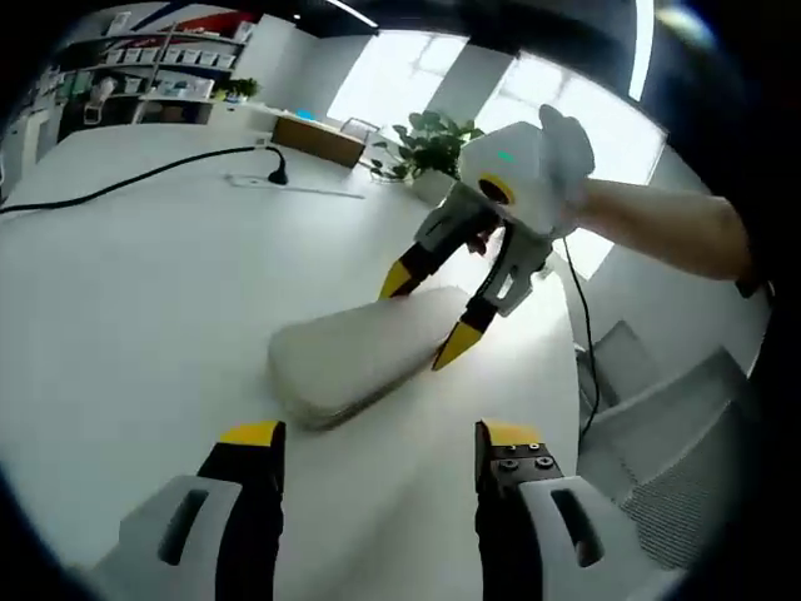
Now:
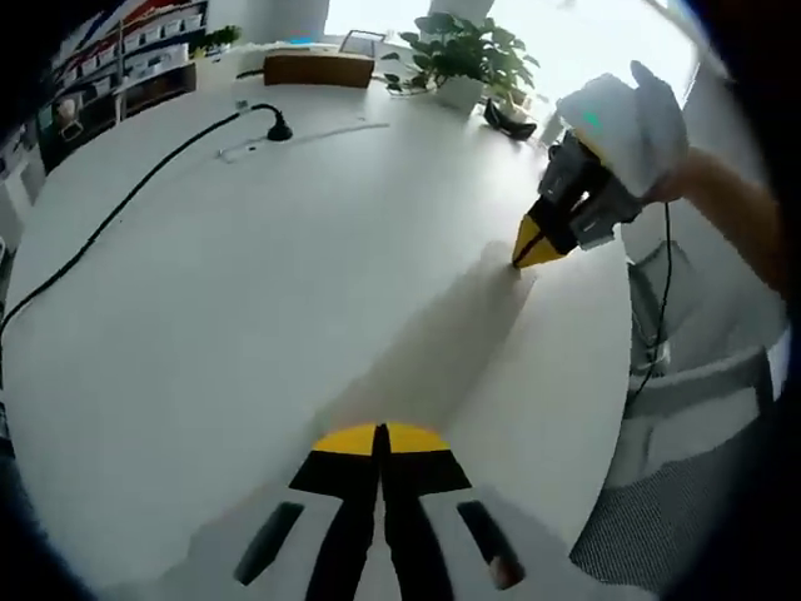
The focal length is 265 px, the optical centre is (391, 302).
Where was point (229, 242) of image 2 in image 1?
[222, 234]
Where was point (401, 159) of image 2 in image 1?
[370, 224]
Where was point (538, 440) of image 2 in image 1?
hidden
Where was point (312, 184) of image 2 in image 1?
[295, 220]
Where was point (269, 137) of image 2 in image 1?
[269, 178]
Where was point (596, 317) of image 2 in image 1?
[536, 370]
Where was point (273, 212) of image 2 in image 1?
[261, 227]
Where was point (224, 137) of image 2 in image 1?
[234, 163]
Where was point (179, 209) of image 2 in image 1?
[185, 200]
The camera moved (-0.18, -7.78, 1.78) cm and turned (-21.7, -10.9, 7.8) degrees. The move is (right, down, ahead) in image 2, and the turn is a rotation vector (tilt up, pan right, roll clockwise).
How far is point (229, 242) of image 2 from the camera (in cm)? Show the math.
Match in image 1: (222, 234)
Lens distortion: too large to triangulate
Depth by eye ~ 19.4 cm
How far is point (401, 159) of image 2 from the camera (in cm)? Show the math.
Match in image 1: (370, 224)
Lens distortion: too large to triangulate
Depth by eye ~ 34.0 cm
